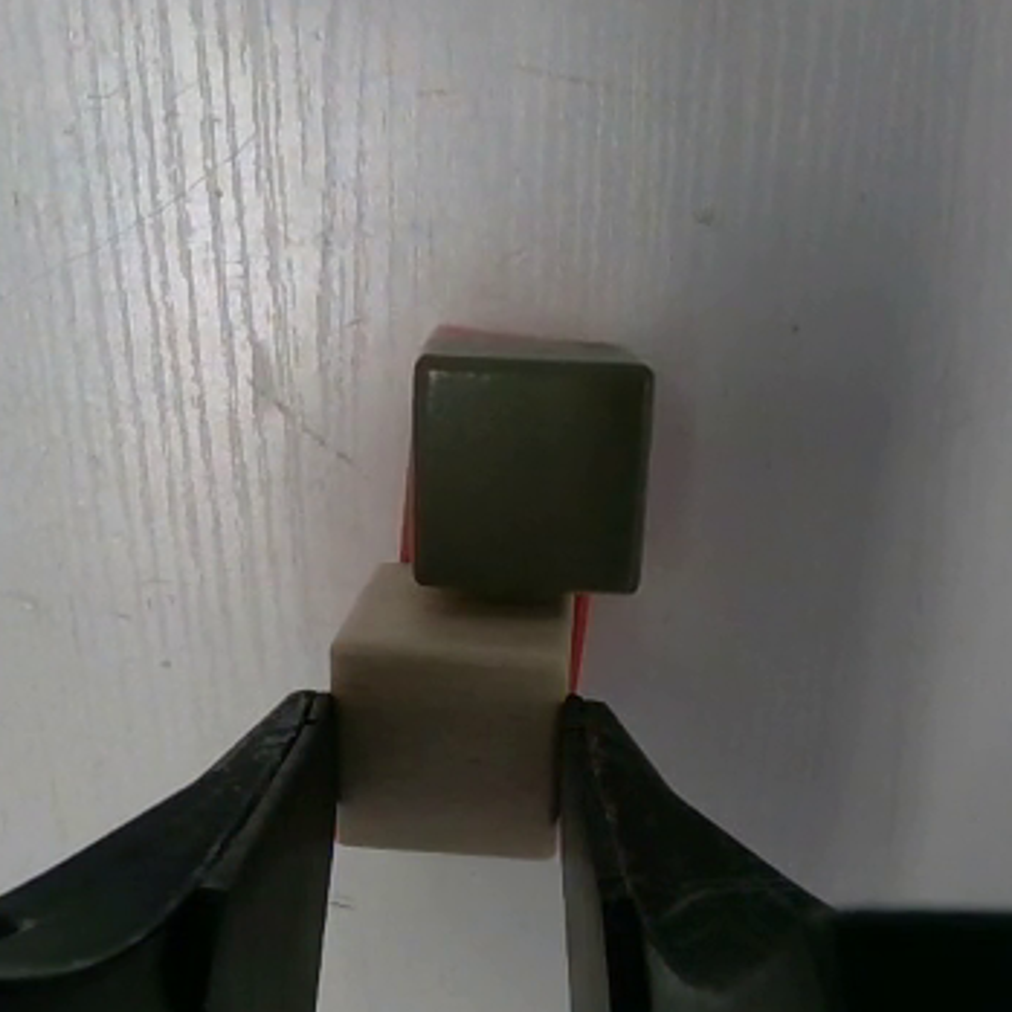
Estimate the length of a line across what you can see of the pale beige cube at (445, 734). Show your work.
True size ≈ 3.3 cm
Endpoints: (437, 850), (455, 595)
Size in the image = √((455 − 437)² + (850 − 595)²) = 256 px
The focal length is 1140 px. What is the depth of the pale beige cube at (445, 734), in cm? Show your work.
Distance from the camera = focal length × true size ÷ size in the image = 1140 × 3.3 ÷ 256 = 14.7 cm
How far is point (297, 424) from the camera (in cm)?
19.7
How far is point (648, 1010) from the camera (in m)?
0.074
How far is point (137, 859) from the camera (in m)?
0.091
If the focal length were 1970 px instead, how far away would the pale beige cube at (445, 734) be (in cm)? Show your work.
Distance from the camera = focal length × true size ÷ size in the image = 1970 × 3.3 ÷ 256 = 25.4 cm
